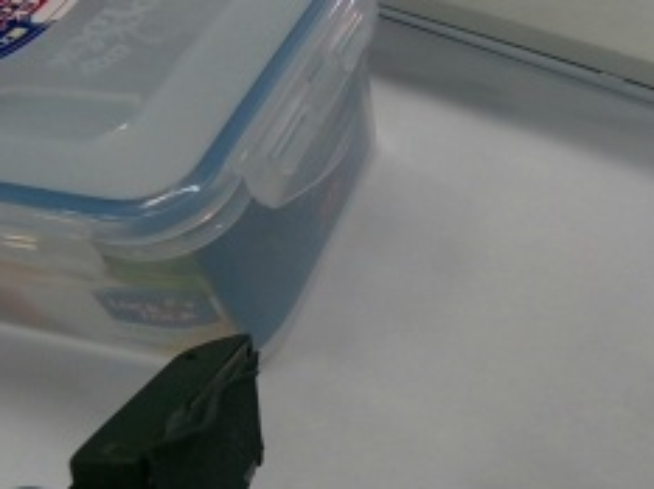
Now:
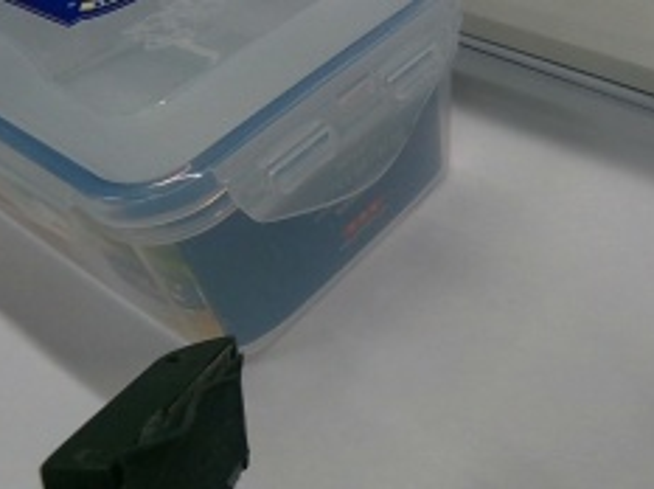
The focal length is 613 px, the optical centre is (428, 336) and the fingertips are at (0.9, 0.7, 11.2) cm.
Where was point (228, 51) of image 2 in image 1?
[173, 59]
